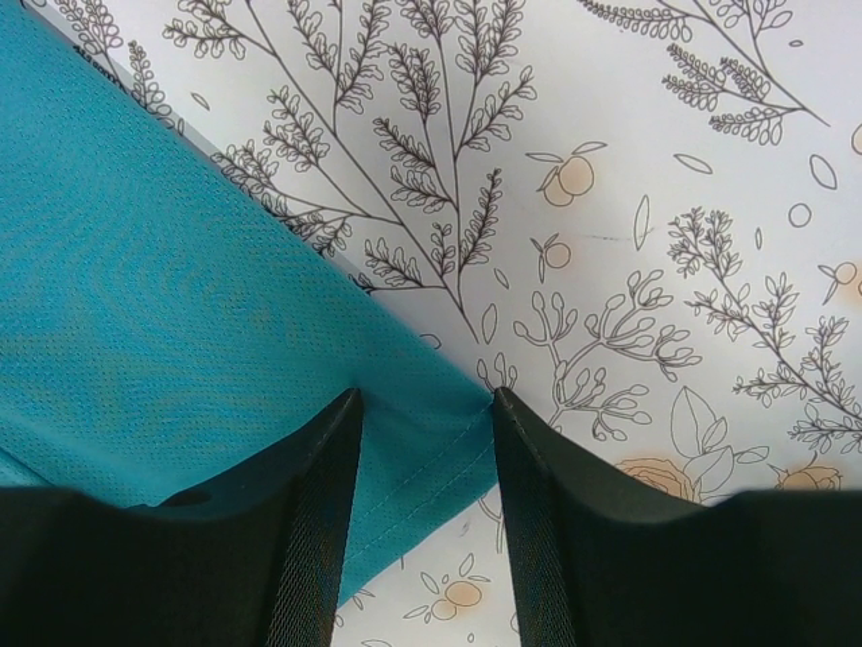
Measured from the camera, the teal cloth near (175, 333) is 0.142m away.
In the photo, the teal cloth is found to the left of the gripper.
For the fingers to line up with the flowered table cover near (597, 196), the hand should shift 0.043m right.
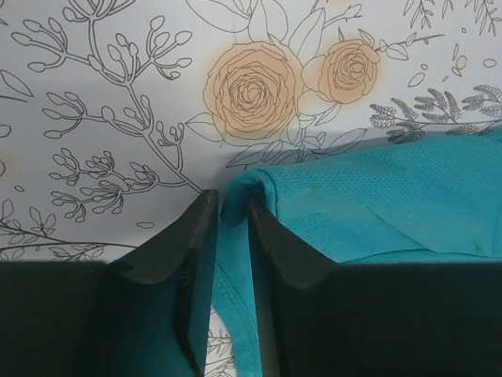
Measured from the camera, the teal cloth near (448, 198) is 0.166m away.
In the photo, the teal cloth is found to the right of the gripper.
